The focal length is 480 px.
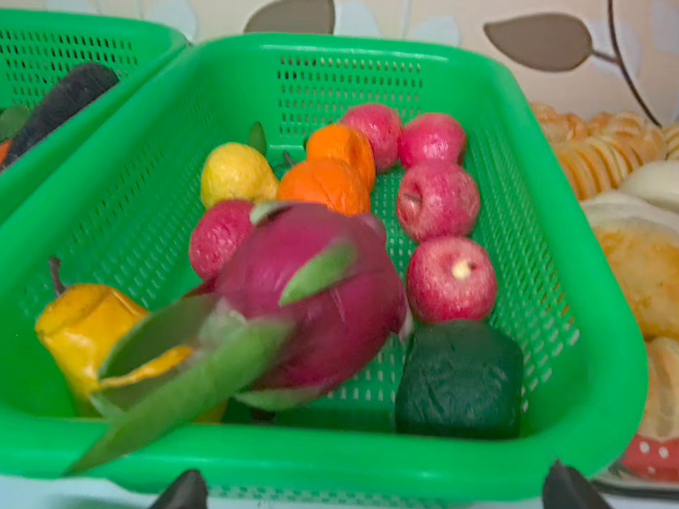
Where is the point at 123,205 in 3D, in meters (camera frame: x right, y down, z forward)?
(-0.120, -0.027, 0.281)

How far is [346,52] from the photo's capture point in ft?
1.367

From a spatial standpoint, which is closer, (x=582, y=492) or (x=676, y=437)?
(x=582, y=492)

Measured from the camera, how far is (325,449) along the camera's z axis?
0.144 metres

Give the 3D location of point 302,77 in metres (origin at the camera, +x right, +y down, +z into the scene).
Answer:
(-0.031, -0.152, 0.432)

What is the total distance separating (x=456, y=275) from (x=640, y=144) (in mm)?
250

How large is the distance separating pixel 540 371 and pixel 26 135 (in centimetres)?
37.6

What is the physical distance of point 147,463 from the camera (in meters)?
0.143

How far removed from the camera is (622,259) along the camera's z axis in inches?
10.60

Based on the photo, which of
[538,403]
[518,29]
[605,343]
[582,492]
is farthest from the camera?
[518,29]

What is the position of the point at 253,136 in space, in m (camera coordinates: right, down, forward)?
(-0.066, -0.089, 0.382)

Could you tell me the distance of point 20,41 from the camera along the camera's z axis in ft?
1.512

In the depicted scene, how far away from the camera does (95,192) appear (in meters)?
0.260

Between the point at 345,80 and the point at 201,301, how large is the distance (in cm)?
29.9

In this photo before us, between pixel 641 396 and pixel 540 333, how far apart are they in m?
0.065

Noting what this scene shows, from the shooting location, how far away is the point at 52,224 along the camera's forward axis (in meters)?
0.231

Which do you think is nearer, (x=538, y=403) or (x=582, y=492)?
(x=582, y=492)

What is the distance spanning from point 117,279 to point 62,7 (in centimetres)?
36.3

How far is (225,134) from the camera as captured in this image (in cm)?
41.6

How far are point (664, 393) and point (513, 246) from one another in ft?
0.335

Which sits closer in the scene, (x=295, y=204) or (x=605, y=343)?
(x=605, y=343)

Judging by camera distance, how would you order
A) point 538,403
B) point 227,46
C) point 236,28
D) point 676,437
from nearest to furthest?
1. point 538,403
2. point 676,437
3. point 227,46
4. point 236,28

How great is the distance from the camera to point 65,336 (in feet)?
0.672
